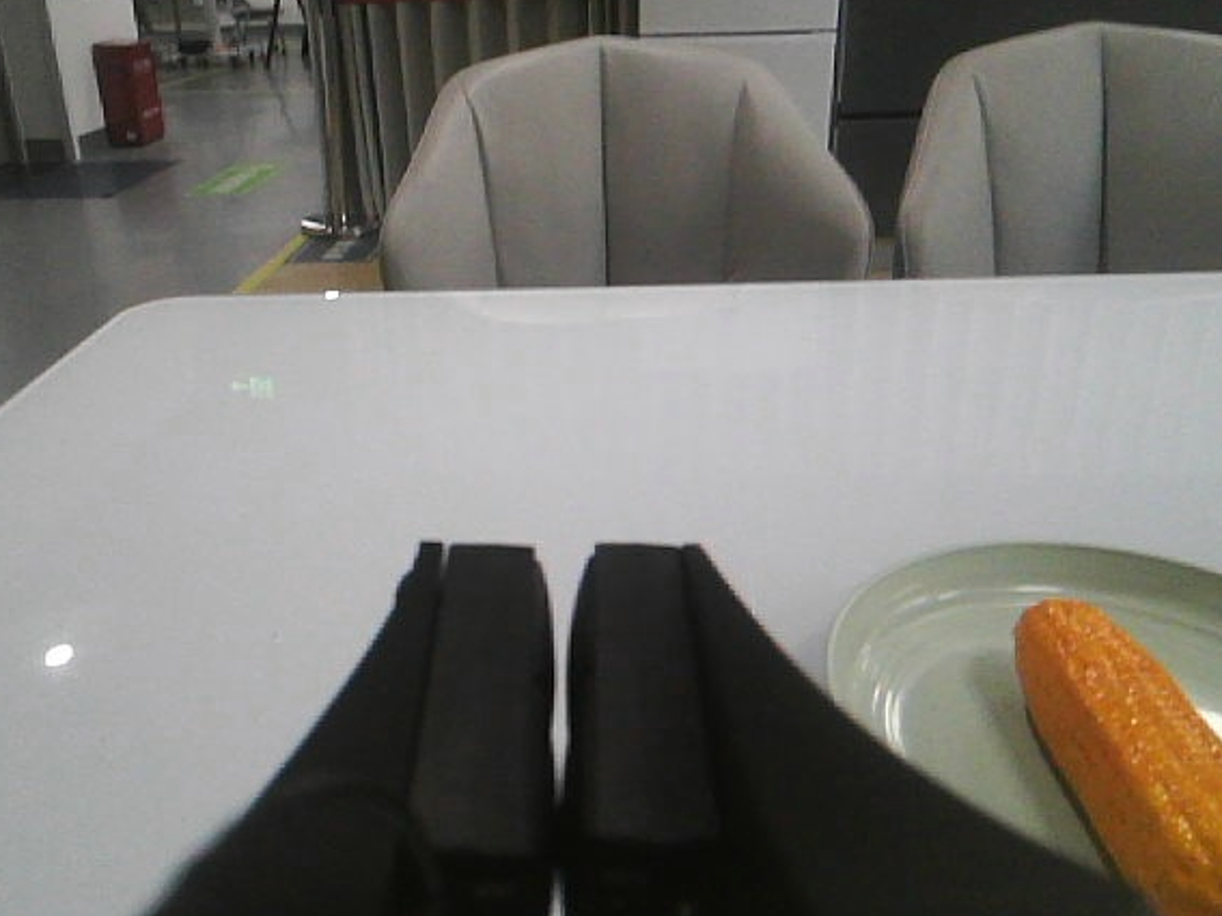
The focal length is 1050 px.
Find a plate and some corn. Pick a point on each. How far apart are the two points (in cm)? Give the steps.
Plate: pixel (921, 649), depth ≈ 39.6 cm
Corn: pixel (1160, 789), depth ≈ 28.8 cm
Difference in the image plane ≈ 3.0 cm
Depth difference = 39.6 − 28.8 = 10.8 cm
Total distance = √(difference in the image plane² + depth difference²) = √(3.0² + 10.8²) = 11.2 cm
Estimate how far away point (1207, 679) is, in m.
0.383
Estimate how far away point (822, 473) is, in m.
0.557
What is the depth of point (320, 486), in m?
0.563
